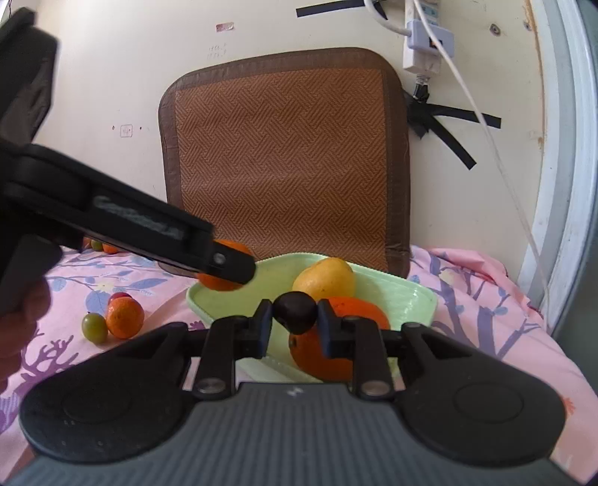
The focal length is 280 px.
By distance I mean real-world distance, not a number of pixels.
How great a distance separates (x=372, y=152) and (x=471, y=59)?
244mm

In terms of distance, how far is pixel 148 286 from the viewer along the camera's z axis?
0.32 meters

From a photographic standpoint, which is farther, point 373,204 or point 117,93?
point 117,93

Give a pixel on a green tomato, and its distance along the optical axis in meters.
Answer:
[94,327], 0.192 meters

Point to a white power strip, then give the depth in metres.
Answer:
(426,45), 0.259 metres

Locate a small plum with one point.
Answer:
[295, 312]

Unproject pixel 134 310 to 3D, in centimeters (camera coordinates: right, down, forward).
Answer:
(-14.0, 6.1, 21.2)

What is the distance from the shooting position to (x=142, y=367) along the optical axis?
0.06m

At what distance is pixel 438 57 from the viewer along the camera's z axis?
0.935 feet

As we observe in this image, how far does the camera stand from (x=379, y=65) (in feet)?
1.05

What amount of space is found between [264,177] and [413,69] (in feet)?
0.89

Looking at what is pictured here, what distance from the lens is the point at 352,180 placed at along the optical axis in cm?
37.1

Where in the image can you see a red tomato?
[120,295]

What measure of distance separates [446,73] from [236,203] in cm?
38.6

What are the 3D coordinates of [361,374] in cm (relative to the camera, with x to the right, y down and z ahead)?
(1.7, 3.3, 6.3)

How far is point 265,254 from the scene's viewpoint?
0.42m

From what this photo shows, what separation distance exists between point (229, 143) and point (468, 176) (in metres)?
0.37

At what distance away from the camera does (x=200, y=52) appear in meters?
0.37

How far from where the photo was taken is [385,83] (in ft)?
1.07

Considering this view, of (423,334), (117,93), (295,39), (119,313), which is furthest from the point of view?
(117,93)

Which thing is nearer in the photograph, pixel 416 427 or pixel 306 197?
pixel 416 427
